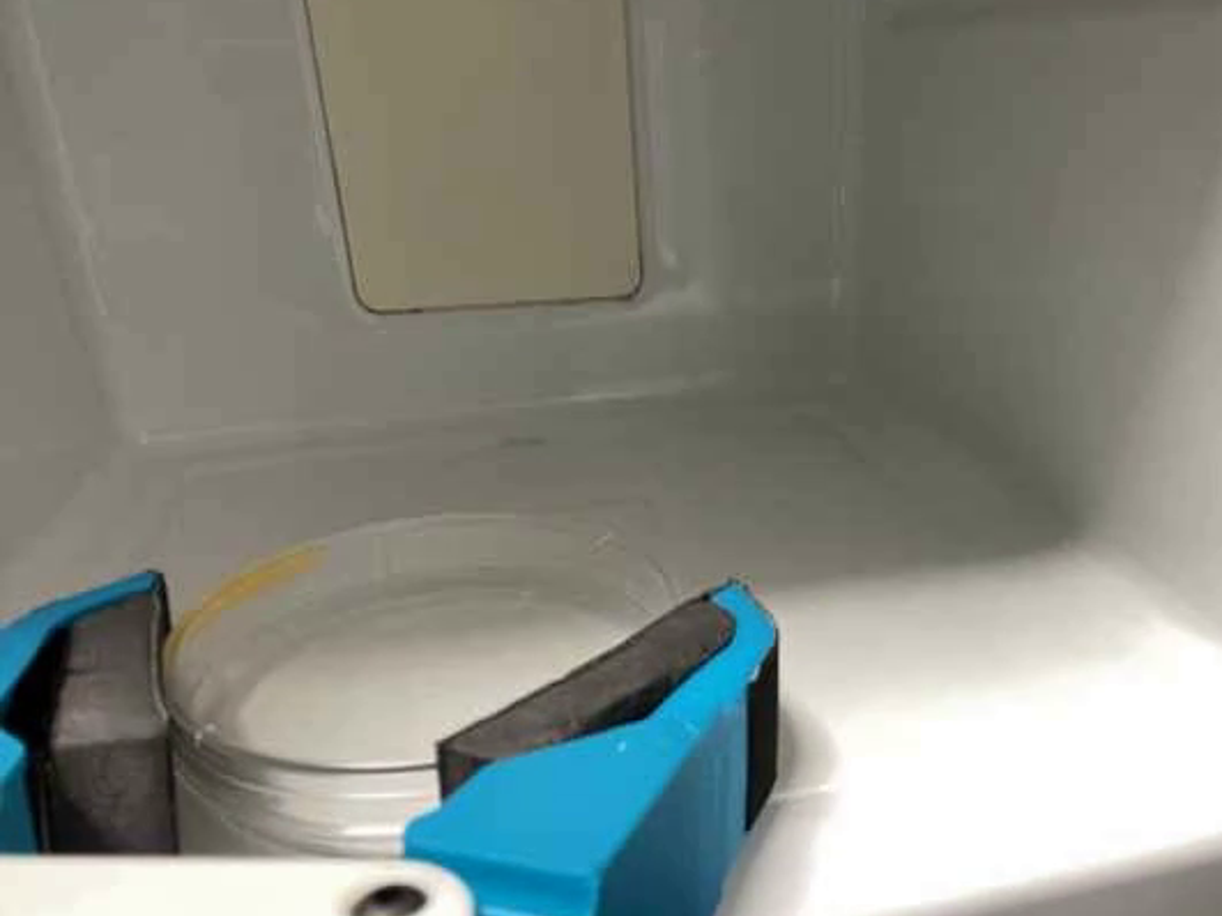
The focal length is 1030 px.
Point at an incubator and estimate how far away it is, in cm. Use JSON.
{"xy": [1085, 376], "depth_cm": 26.3}
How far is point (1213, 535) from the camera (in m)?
0.218
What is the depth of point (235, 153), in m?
0.338
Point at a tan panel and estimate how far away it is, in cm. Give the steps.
Location: (479, 134)
Edges: (330, 150), (633, 132)
Apparent size = √((633 - 330)² + (150 - 132)²) = 304 px
Actual size ≈ 10.1 cm
Distance = focal length · actual size / apparent size = 1030 · 10.1 / 304 = 34.2 cm
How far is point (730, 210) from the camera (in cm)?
38.0
